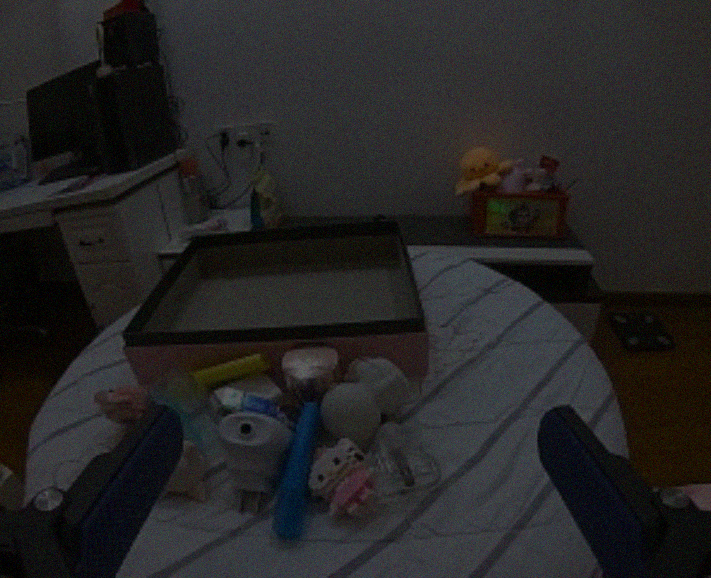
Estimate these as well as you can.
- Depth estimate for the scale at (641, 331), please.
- 1439mm
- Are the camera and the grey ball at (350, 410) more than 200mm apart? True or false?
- true
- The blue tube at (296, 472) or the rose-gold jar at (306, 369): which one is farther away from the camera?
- the rose-gold jar
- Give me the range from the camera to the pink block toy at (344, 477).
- 256mm
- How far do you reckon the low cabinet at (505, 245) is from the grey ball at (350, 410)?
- 1142mm
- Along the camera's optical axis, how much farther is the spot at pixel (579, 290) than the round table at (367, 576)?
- 1037mm
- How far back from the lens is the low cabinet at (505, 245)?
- 1306mm
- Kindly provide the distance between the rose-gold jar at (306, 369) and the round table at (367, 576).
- 159mm
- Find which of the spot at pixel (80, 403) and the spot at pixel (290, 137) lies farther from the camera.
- the spot at pixel (290, 137)
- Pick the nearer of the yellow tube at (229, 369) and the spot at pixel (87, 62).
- the yellow tube at (229, 369)
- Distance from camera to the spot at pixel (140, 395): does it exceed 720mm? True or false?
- false
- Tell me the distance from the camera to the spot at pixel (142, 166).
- 1327mm
